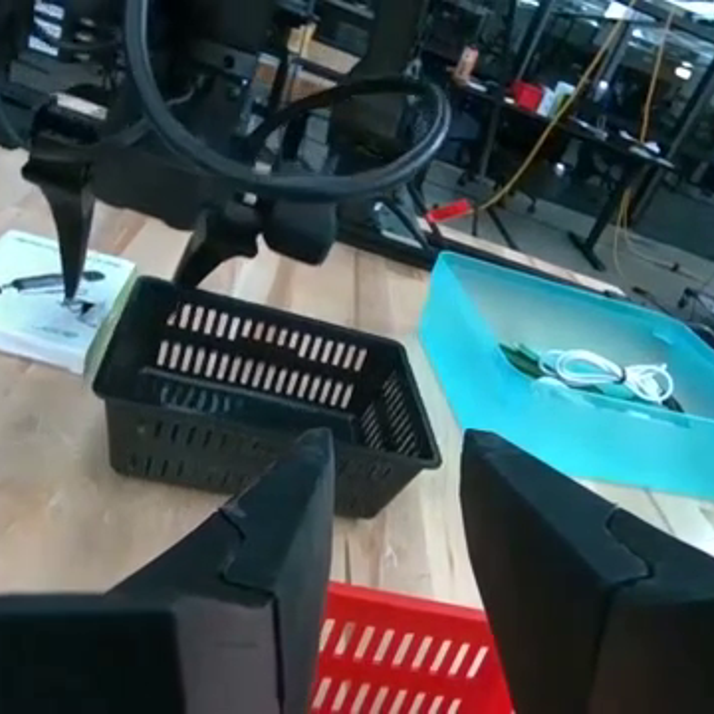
up/down move to align with the red basket at x=411, y=661 (tool frame): Down: 12.2 cm.
gap fingertips the teal bin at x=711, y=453: 40.4 cm.
side shift to align with the red basket at x=411, y=661: Right: 1.2 cm.
forward gap from the gripper tips along the gripper's pointing direction to the red basket at x=411, y=661: 7.5 cm.
